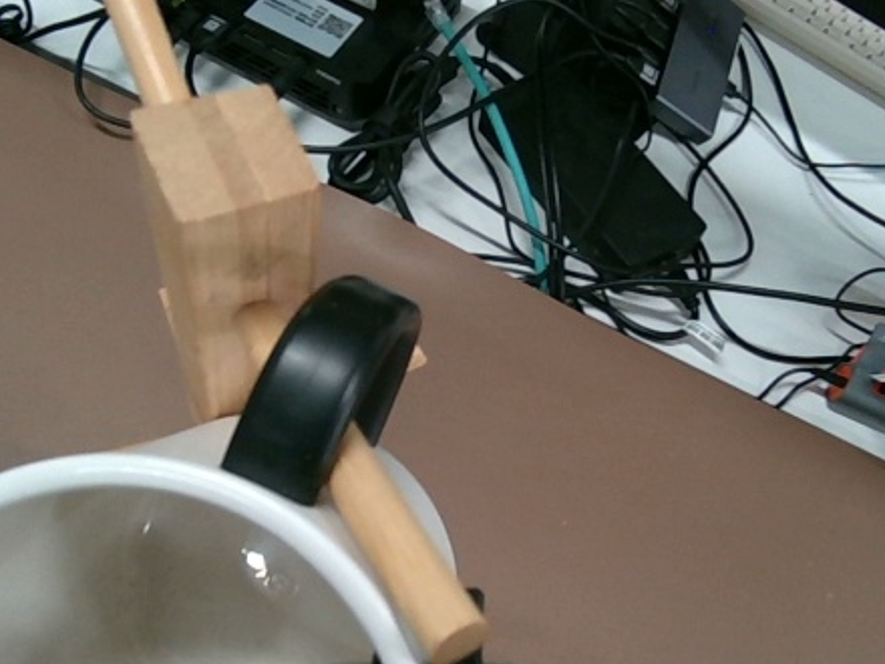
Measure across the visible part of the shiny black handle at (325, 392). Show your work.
True size ≈ 3.9 cm
Edges: (279, 493), (376, 283)
Apparent size = √((376 − 279)² + (493 − 283)²) = 231 px
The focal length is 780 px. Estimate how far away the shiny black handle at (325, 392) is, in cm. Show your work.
Distance = focal length × true size / apparent size = 780 × 3.9 / 231 = 13.2 cm
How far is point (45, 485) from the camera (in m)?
0.115
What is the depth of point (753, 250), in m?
0.622
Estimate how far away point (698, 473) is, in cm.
51.4
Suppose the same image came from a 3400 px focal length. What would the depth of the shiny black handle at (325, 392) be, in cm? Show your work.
Distance = focal length × true size / apparent size = 3400 × 3.9 / 231 = 57.4 cm
